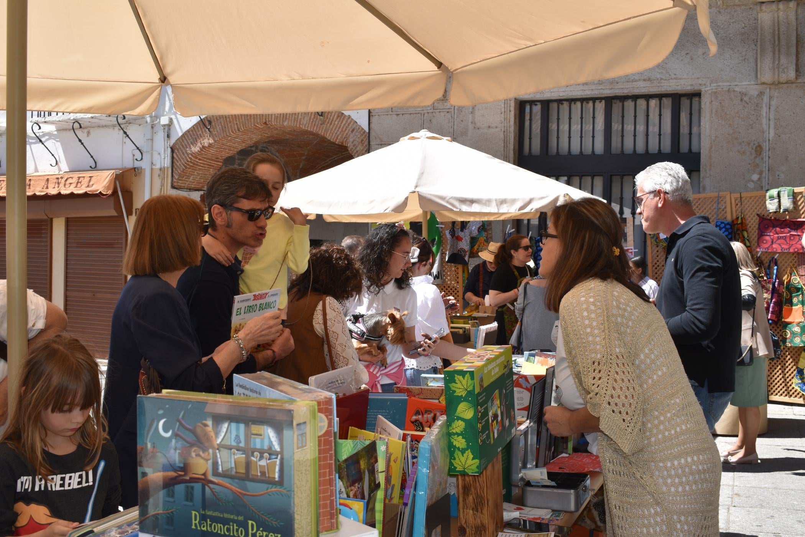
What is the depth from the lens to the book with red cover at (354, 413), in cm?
199.7
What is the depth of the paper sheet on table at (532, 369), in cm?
327.9
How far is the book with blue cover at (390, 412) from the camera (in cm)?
233.0
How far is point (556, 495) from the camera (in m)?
2.412
